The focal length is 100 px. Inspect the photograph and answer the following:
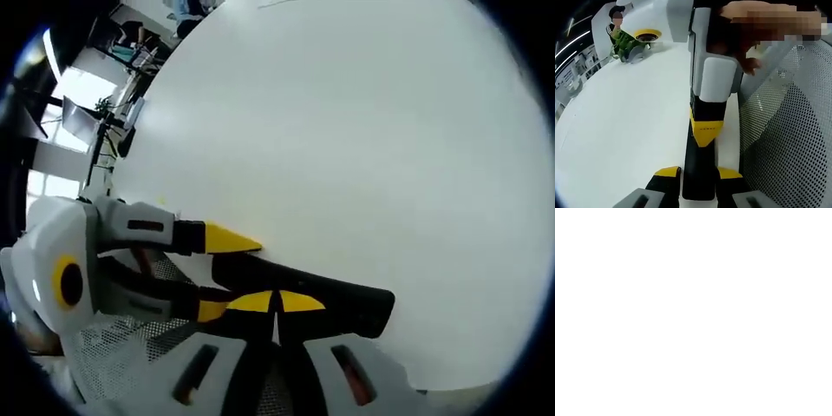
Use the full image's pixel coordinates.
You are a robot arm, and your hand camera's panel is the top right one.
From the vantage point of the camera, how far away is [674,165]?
0.124 metres

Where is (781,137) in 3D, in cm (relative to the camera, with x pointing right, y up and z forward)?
(12.1, -4.2, 10.0)

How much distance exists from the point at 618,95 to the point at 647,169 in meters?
0.245

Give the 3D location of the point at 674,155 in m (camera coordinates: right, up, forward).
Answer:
(-0.027, -0.073, 0.134)

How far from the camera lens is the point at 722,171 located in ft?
0.276

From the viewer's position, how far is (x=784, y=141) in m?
0.090

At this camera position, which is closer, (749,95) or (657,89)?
(749,95)

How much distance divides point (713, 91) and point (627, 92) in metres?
0.285

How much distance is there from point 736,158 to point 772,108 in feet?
0.337

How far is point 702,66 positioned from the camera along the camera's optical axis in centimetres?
5.7

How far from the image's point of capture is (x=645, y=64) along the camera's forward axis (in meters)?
0.418

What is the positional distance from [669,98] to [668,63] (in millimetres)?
225

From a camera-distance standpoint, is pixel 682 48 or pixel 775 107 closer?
pixel 775 107

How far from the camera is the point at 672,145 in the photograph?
0.146 meters

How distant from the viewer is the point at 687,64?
1.180 ft

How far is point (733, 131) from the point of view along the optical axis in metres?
0.151

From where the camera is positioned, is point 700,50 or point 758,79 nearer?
point 700,50
